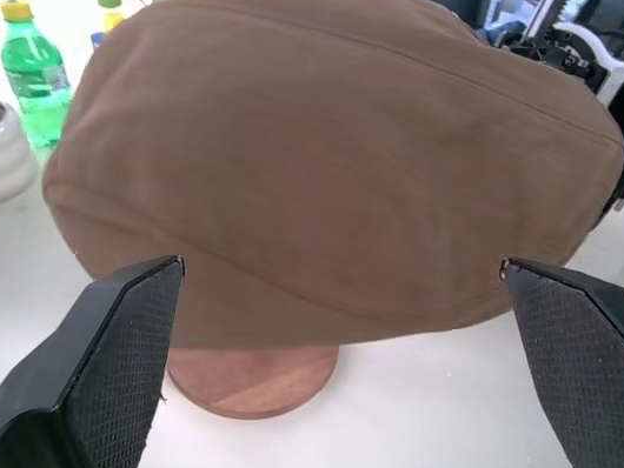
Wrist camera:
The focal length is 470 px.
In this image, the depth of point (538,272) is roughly 0.092 m.
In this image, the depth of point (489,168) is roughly 0.173 m.
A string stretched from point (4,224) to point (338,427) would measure 0.370 m.
